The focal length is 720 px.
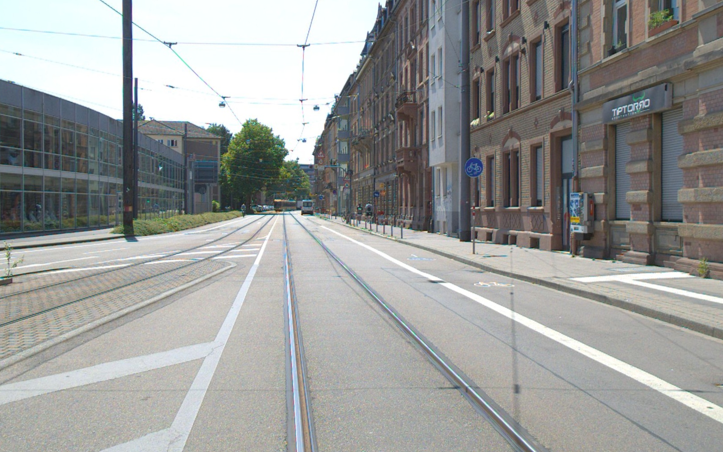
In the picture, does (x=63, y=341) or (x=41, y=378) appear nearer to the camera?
(x=41, y=378)

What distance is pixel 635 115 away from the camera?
17093mm

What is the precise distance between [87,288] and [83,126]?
108ft

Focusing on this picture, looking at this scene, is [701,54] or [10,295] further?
[701,54]

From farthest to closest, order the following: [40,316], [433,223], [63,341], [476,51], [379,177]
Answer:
[379,177], [433,223], [476,51], [40,316], [63,341]

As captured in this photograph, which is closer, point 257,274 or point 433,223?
point 257,274

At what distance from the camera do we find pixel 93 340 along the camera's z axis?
818 centimetres

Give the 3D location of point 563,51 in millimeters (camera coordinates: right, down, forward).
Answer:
(6139, -5048, 22006)

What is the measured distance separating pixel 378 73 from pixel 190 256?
4373cm

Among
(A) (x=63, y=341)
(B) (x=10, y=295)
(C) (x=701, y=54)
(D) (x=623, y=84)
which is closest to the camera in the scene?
(A) (x=63, y=341)

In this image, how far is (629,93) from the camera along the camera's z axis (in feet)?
56.3

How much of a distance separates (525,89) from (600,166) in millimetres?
6617

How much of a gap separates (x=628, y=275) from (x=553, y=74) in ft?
31.3

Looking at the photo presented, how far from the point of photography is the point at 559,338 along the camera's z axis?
850 cm

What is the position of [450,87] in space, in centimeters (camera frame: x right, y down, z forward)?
(421, -628, 3434)

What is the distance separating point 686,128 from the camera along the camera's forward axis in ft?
49.0

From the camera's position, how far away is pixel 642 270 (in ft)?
49.2

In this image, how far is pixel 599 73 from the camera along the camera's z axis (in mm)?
19075

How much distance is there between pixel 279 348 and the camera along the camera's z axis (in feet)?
25.7

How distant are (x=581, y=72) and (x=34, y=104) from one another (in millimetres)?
28640

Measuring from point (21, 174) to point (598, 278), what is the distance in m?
30.7

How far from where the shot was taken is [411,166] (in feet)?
147

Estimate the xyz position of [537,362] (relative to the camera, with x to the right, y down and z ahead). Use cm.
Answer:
(175, 130, 725)
